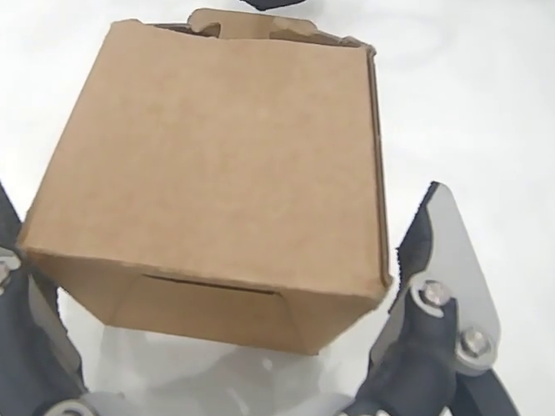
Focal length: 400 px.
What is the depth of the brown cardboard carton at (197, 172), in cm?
10.0
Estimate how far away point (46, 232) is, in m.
0.090
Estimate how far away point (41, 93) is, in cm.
22.3
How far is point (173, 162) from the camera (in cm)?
10.0
